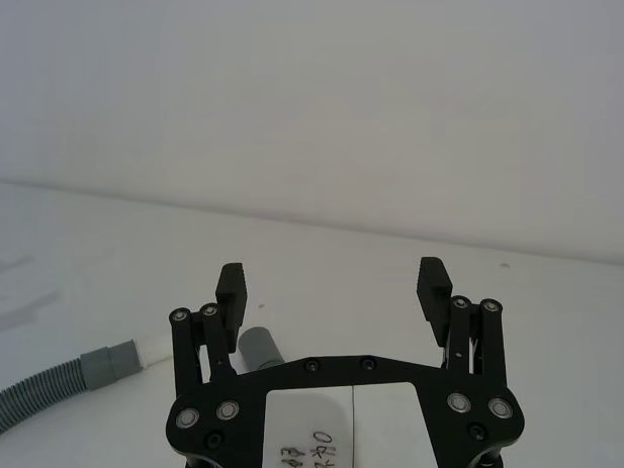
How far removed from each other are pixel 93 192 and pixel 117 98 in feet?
0.486

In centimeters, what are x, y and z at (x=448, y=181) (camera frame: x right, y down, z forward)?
(15.2, -5.9, 44.0)

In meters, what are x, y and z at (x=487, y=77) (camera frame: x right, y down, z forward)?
(0.165, -0.147, 0.366)

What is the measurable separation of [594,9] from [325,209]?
0.313 m

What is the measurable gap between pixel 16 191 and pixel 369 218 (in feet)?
1.518

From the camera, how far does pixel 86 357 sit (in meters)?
0.282

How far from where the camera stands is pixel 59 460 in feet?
0.814

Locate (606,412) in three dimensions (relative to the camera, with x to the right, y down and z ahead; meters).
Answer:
(0.214, 0.130, 0.284)

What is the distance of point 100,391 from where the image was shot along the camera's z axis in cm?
28.8

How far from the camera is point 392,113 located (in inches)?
16.00

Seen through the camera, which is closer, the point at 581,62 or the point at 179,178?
the point at 581,62

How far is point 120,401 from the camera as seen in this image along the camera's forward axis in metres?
0.284

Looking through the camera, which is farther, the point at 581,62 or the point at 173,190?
the point at 173,190

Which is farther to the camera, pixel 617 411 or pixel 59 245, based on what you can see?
pixel 59 245

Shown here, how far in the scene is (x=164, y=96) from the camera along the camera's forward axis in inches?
17.28

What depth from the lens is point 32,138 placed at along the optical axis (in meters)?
0.503

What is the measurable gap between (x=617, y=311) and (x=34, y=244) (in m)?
0.601

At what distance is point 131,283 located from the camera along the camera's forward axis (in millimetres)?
394

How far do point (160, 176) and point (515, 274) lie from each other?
432 mm

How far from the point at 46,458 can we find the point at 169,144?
0.335 metres

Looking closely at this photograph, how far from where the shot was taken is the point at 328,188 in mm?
474
